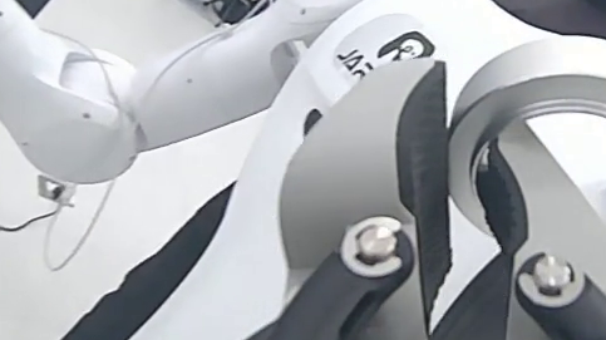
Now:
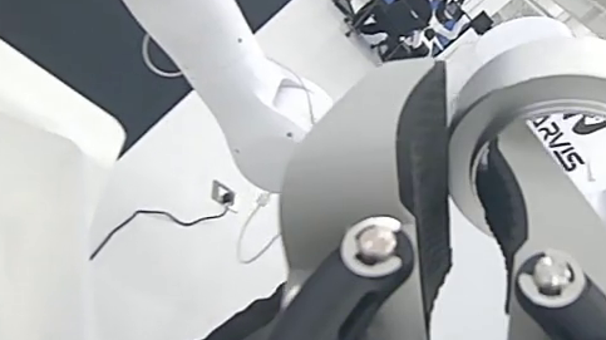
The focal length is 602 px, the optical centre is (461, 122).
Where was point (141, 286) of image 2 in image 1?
out of view
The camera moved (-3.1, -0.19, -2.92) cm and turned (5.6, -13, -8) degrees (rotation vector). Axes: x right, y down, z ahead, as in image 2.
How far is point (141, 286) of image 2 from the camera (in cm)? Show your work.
In image 1: out of view, so can't triangulate
Depth by eye ≈ 173.7 cm
